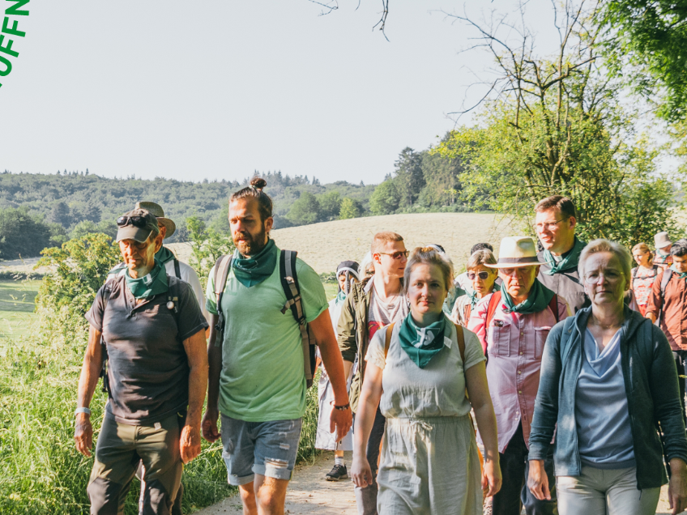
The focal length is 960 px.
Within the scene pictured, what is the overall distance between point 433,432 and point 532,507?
3.08ft

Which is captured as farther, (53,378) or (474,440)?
(53,378)

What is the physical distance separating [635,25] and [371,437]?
702 cm

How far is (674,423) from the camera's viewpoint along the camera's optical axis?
406 cm

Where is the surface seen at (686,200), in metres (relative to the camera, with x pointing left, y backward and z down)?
(-11.06, -30.43, -1.84)

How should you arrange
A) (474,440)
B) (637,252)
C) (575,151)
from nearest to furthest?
(474,440), (637,252), (575,151)

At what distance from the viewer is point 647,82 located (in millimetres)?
13039

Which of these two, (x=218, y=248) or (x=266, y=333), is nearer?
(x=266, y=333)

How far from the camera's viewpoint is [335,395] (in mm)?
5040

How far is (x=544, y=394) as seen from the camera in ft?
14.1

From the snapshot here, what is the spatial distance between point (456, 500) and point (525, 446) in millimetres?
828

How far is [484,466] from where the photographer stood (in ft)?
15.3

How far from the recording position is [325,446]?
6.03 m

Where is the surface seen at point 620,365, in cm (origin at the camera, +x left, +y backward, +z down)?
(-118, -410, 46)

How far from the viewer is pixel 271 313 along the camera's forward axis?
15.9 feet

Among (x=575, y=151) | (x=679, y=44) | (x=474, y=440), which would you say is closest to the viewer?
(x=474, y=440)

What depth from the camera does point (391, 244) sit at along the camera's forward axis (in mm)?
6413

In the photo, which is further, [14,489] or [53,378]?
[53,378]

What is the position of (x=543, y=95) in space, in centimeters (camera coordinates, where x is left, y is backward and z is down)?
(-265, -1252, -215)

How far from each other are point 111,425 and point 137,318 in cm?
57

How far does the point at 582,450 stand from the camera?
4.12 metres

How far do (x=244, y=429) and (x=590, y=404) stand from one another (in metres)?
1.72

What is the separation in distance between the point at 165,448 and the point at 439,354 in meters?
1.46
